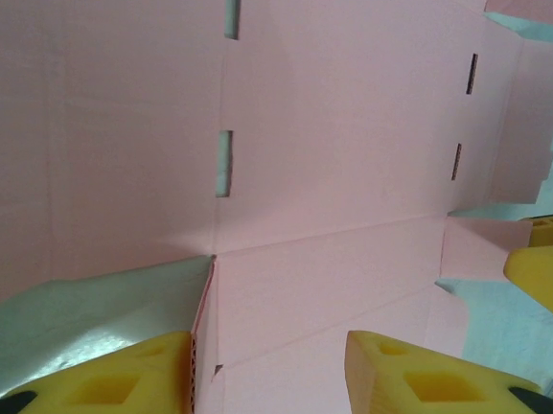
> The surface at (149,177) or the surface at (44,11), farther from camera?
the surface at (149,177)
> Please report the distance between the lens and the table near (81,313). No need to be exact.
It's about 10 cm away.
> So how far away from us is the paper box near (330,122) in this picture? No need to be exact.
Around 14 cm.
> Along the viewing direction, how far away is the surface at (472,65)? No need to be exact.
The depth is 20 cm.
> I want the one farther from the camera, the surface at (169,189) or the surface at (263,177).
The surface at (263,177) is further.
> What is the depth value of the surface at (151,286)? No need to be exact.
The camera is 11 cm from the surface at (151,286).
> Straight-line distance, the paper box near (330,122) to the surface at (169,189)? No need to be exact.
Around 7 cm, point to point.
